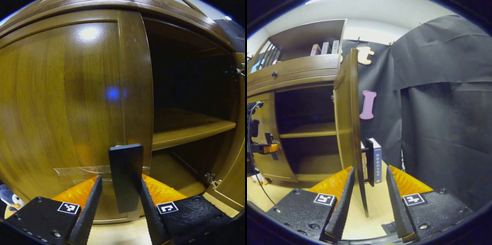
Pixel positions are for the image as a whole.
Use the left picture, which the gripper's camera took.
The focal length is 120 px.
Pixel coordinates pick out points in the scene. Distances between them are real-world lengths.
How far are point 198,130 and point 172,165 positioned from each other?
341 mm

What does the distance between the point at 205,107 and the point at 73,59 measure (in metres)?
0.349

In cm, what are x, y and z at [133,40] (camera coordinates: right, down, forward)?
(1.1, -9.5, 9.2)

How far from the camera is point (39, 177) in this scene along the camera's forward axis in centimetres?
10.8

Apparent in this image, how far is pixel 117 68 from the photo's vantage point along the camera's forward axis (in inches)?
3.87

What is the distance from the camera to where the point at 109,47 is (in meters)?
0.090

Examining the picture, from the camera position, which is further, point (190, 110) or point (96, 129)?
point (190, 110)

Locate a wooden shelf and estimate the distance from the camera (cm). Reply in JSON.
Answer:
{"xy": [191, 129], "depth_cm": 17.2}

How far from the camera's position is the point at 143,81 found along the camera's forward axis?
10.7 centimetres

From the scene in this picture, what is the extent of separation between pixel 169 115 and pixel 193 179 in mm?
299

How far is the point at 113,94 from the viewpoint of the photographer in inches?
4.10

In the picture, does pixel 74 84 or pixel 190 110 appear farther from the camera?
pixel 190 110

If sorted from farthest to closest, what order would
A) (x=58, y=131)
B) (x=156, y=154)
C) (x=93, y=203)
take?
(x=156, y=154)
(x=58, y=131)
(x=93, y=203)

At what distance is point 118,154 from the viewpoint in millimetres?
97

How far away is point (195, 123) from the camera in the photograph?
0.205 m

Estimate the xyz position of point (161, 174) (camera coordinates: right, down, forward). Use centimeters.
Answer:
(15.3, 22.8, 39.4)

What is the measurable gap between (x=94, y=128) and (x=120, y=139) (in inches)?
1.16

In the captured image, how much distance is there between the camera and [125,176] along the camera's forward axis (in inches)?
4.07
